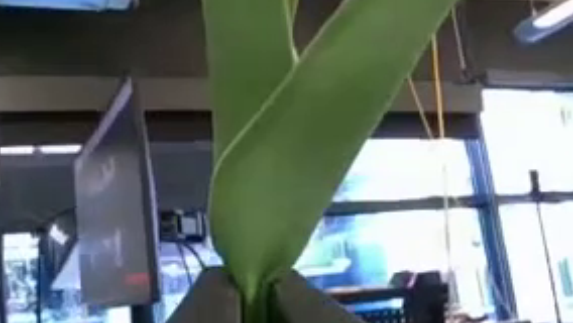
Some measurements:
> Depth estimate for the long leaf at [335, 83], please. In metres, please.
0.103 metres.
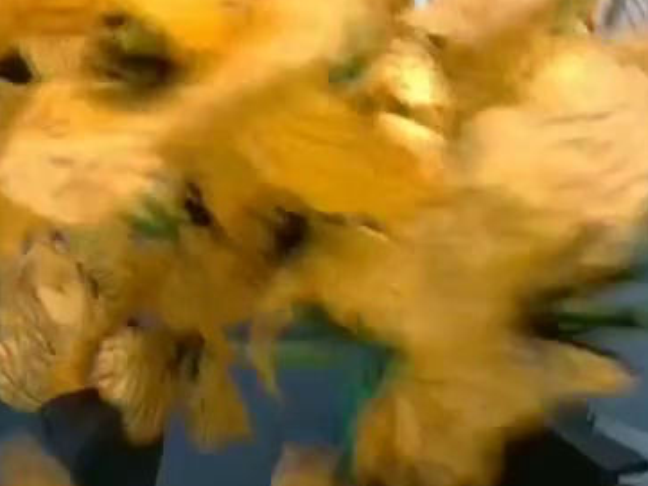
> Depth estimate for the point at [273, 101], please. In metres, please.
0.073 metres.
